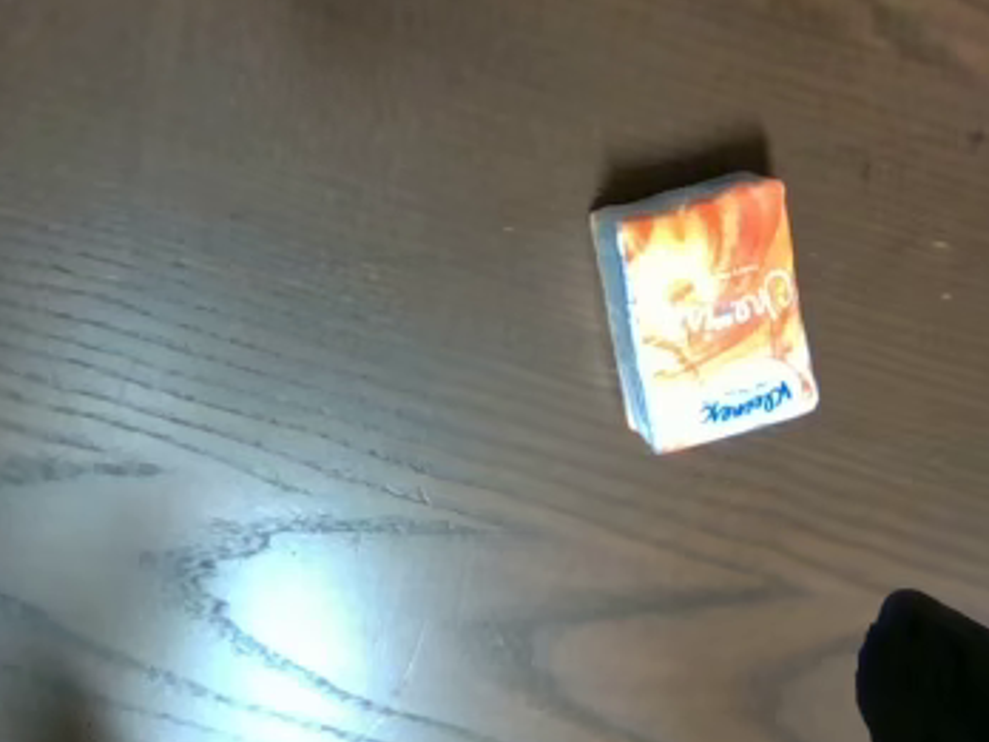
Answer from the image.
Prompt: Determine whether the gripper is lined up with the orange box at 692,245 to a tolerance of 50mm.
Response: no

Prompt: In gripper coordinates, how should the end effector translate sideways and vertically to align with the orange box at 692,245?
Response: Right: 78mm; down: 25mm.

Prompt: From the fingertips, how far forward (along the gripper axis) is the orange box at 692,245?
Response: Approx. 173mm.

